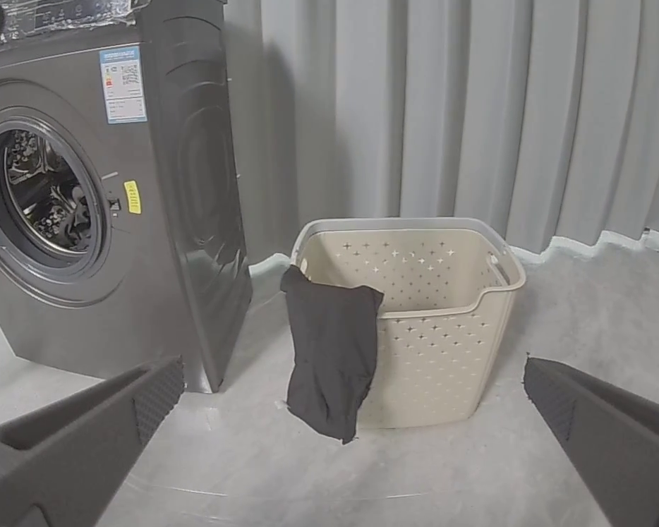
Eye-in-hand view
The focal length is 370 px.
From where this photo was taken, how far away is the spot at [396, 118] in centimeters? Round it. 99
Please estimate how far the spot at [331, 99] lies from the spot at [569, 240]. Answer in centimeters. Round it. 100
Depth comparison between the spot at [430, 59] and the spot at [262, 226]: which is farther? spot at [262, 226]
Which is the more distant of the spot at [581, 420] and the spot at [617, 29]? spot at [617, 29]
